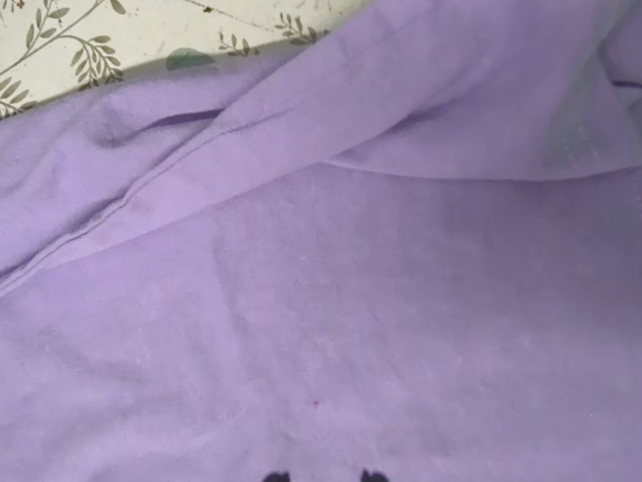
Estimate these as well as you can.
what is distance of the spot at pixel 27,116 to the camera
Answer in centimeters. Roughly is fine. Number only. 22
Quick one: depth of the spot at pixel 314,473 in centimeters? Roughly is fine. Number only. 18
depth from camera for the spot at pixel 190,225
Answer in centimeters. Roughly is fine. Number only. 20
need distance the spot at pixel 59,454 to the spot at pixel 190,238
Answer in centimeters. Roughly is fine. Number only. 10
